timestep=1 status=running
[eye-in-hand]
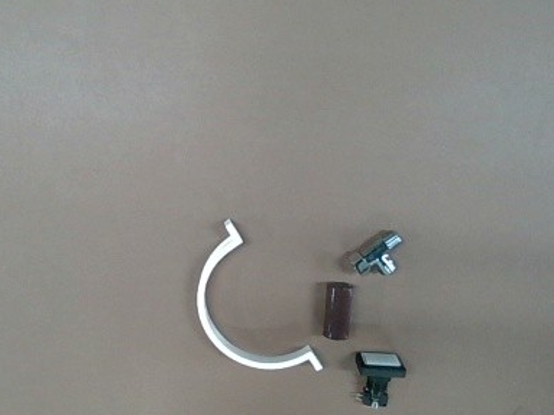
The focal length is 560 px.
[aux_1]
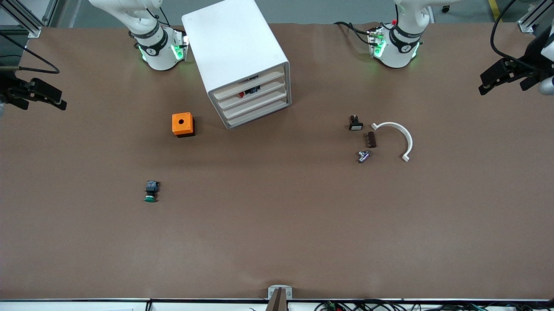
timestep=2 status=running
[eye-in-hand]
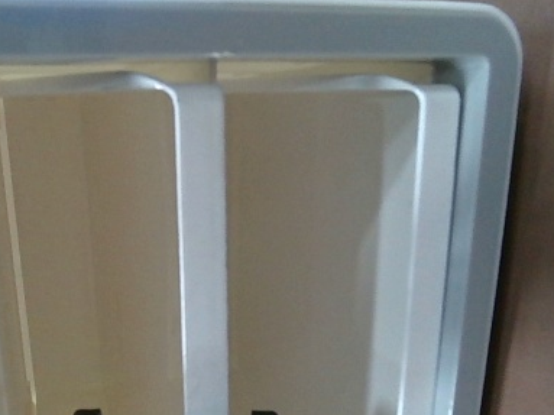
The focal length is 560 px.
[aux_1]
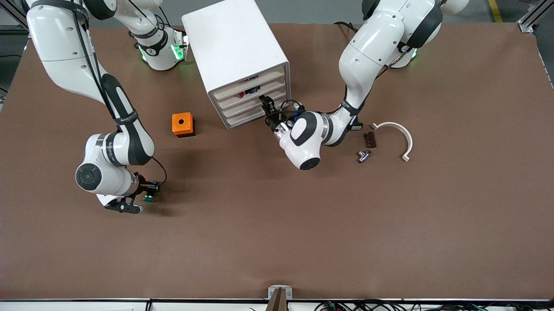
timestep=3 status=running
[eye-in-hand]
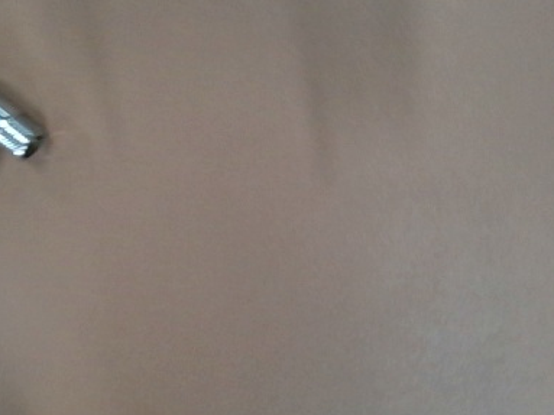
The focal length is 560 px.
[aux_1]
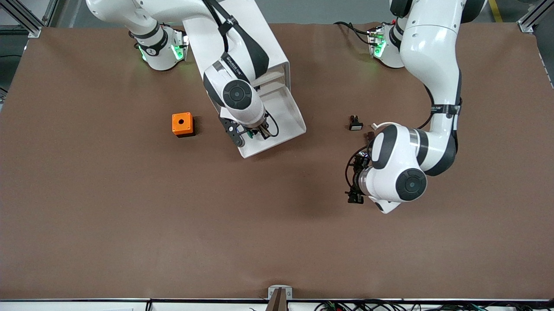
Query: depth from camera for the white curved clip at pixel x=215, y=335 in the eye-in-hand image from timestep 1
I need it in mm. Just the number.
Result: 628
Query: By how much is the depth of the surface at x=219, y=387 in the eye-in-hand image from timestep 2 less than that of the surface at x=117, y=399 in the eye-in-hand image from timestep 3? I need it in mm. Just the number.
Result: 167
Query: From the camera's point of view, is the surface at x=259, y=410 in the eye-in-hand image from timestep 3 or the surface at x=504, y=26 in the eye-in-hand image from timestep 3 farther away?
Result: surface at x=259, y=410 in the eye-in-hand image from timestep 3
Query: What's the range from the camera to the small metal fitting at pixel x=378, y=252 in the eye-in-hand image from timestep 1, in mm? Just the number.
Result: 635
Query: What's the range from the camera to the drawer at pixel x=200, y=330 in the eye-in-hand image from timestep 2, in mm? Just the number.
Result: 140
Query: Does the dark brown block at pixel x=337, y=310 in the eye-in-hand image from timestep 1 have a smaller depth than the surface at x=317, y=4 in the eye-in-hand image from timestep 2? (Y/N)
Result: N
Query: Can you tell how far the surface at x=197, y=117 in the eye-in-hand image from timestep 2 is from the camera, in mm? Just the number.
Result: 129
